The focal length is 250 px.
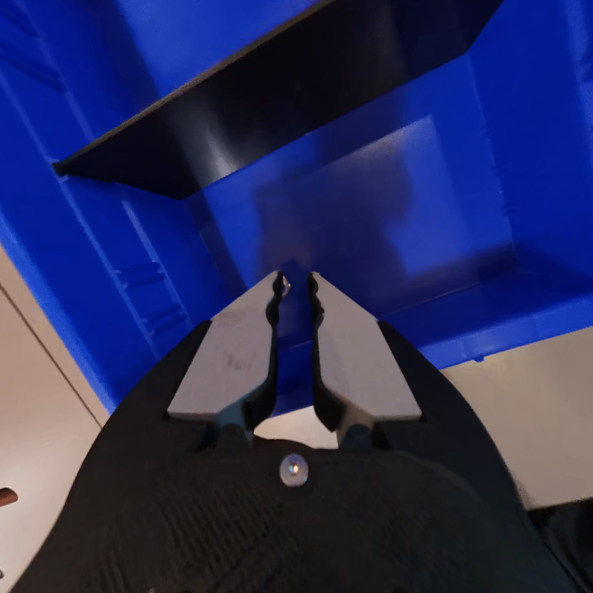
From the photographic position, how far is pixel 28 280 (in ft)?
0.267

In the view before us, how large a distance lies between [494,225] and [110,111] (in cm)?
22.8

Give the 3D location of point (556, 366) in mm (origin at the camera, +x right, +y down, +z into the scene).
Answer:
(178, 48, 170)

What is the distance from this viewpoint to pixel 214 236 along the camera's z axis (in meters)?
0.172

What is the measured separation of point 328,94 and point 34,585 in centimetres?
17.4

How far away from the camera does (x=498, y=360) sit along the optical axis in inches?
6.85

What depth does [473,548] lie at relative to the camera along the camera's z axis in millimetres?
40

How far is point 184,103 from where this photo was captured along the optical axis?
90 mm

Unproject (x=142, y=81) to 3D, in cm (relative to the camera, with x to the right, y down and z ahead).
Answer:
(-9.6, -13.4, 15.5)

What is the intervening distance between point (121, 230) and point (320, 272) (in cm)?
11.3

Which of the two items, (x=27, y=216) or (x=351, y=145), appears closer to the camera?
(x=27, y=216)

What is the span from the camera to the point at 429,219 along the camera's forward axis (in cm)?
15.4

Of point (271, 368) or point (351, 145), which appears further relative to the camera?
point (351, 145)

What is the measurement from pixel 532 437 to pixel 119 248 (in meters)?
0.292

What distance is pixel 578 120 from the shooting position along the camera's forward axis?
9.8cm

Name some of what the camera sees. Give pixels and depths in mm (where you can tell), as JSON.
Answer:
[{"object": "blue plastic bin", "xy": [96, 272], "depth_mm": 98}, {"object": "nut", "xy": [285, 285]}, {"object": "black divider", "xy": [272, 106], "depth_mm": 112}]

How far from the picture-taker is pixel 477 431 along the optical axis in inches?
2.37

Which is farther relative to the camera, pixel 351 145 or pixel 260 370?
pixel 351 145
